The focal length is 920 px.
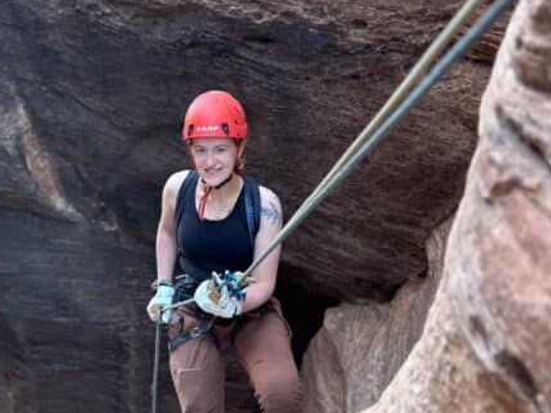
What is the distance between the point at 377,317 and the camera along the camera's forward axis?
5527mm

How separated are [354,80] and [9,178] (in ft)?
8.10

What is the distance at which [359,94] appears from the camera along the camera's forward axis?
4710 mm

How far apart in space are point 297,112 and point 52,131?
1720 millimetres

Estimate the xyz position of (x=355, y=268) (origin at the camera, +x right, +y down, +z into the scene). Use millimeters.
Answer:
(471, 368, 5482)

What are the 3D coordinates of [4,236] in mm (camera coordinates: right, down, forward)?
(-1857, 210, 6189)

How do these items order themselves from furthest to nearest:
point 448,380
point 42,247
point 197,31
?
point 42,247 → point 197,31 → point 448,380

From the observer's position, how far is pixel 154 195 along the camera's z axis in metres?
5.90

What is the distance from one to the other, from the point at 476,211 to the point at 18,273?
4.65m

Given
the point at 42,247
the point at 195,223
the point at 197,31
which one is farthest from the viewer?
the point at 42,247

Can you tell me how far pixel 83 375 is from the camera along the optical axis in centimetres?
670

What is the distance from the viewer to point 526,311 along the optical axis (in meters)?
2.04

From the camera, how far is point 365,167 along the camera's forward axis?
16.3 feet

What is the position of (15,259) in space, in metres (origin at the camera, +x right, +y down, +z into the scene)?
(-1.79, 0.37, 6.24)

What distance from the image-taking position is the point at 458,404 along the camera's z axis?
245 cm

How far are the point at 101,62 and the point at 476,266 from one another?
356 centimetres

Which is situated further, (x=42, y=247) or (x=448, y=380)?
(x=42, y=247)

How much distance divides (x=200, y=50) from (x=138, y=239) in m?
1.71

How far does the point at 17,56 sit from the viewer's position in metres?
5.45

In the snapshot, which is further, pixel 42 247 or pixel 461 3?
pixel 42 247

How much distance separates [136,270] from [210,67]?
1838mm

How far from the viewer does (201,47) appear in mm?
4922

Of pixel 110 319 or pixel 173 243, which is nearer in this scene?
pixel 173 243
